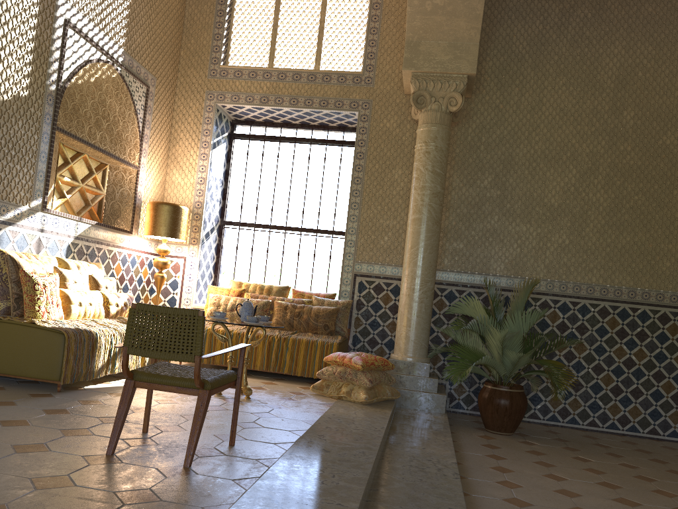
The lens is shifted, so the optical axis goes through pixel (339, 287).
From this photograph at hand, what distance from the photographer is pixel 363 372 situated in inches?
329

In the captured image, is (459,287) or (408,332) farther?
(459,287)

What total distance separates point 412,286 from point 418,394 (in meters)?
1.78

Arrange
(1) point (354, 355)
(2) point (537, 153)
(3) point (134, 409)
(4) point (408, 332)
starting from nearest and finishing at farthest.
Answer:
1. (3) point (134, 409)
2. (1) point (354, 355)
3. (4) point (408, 332)
4. (2) point (537, 153)

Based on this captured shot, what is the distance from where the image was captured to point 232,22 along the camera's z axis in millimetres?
11699

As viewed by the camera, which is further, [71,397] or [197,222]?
[197,222]

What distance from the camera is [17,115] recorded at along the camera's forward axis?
290 inches

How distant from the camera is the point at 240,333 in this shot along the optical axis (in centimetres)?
981

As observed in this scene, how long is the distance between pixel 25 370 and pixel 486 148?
8153mm

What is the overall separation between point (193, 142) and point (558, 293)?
24.3 feet

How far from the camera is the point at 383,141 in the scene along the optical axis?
35.8 feet

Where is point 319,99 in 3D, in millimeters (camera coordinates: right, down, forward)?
(-370, -3565, 11116)

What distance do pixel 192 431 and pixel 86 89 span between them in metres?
6.32

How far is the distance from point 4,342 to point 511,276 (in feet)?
25.9

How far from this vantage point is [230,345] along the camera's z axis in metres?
7.77

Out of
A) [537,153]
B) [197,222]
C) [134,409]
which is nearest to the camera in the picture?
[134,409]

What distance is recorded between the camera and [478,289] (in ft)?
34.6

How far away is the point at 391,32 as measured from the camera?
10972mm

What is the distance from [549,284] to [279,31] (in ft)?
23.3

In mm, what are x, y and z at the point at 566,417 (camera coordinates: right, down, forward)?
(3970, 2277, 10234)

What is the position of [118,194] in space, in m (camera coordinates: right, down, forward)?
(-3.81, -1.60, 10.15)

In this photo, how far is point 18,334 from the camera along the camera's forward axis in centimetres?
675

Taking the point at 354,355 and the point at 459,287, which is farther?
the point at 459,287
